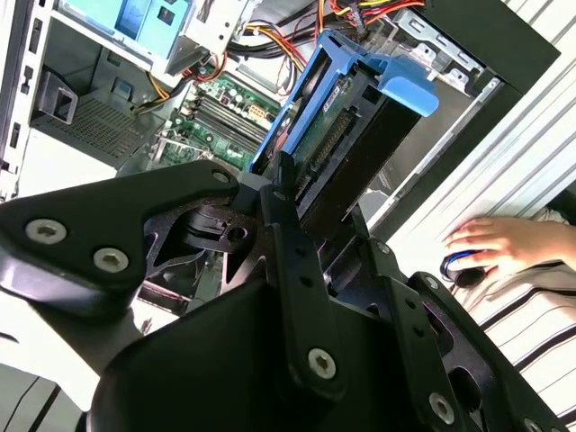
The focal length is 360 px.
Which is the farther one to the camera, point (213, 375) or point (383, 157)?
point (383, 157)

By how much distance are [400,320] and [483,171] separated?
0.49 meters

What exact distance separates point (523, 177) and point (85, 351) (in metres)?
0.58

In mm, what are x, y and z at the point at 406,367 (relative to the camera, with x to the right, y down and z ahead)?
(25, 33, 75)

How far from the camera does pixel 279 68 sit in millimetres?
423

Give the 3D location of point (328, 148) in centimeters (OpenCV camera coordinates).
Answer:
(1.7, -2.6, 14.0)

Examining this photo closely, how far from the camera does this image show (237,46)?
36.1cm

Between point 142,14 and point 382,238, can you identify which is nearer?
point 142,14

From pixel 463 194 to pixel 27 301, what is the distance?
552 millimetres

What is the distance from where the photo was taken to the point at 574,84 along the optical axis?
1.429 ft

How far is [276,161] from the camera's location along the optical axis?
0.15 m

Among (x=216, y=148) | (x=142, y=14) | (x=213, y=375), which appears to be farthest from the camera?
(x=216, y=148)

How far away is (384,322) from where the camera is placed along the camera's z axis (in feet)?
0.30

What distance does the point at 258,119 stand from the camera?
44.0cm

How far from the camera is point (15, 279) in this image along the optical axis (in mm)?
62

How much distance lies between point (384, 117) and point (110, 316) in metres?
0.10

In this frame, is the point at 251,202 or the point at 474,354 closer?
the point at 474,354

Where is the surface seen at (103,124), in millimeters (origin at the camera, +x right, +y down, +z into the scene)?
(-196, -96, 379)

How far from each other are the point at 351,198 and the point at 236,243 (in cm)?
4.9

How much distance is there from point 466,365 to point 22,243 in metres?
0.11

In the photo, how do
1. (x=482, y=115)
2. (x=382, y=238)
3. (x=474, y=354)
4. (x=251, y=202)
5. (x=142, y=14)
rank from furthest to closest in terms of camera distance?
1. (x=382, y=238)
2. (x=482, y=115)
3. (x=142, y=14)
4. (x=251, y=202)
5. (x=474, y=354)

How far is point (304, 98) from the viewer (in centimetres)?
17.8

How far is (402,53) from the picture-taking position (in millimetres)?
284
